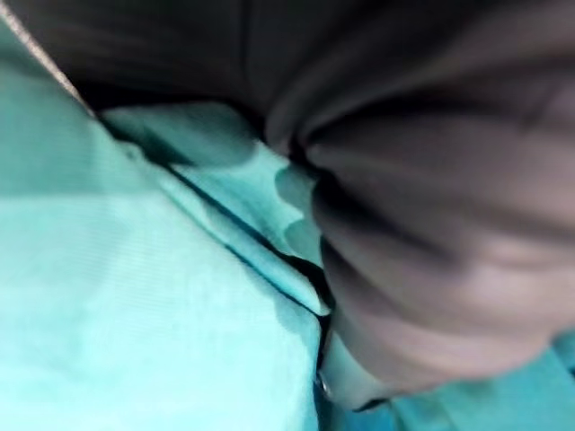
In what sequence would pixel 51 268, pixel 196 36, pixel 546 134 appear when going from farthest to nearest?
pixel 51 268 > pixel 196 36 > pixel 546 134

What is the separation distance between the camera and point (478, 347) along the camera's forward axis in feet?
0.30

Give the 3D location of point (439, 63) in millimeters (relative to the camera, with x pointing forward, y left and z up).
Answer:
(55, -28, 33)

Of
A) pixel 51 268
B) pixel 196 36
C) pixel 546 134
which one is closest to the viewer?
pixel 546 134

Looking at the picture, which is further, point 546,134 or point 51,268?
point 51,268

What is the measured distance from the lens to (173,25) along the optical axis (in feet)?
0.25

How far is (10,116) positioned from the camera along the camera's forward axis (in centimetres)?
9.5

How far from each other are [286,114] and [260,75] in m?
0.01

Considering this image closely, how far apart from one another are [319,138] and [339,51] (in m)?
0.02

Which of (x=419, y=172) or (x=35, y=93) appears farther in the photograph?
(x=35, y=93)

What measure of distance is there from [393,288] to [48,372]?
122 millimetres

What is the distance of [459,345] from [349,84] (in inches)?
3.46

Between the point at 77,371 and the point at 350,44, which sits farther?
the point at 77,371

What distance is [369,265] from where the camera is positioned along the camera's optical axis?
0.305ft

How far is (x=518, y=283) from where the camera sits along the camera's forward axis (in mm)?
73

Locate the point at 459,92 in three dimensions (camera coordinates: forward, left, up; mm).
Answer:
(57, -33, 28)

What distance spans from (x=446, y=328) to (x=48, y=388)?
130 mm

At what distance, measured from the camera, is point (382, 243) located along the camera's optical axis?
0.288ft

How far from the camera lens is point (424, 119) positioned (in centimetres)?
6.3

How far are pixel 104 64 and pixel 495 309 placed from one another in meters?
0.15

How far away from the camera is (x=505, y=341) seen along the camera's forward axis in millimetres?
86

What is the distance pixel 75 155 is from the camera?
0.10 meters

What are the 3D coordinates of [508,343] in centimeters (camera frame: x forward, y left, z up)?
(8.6, -6.5, -3.4)
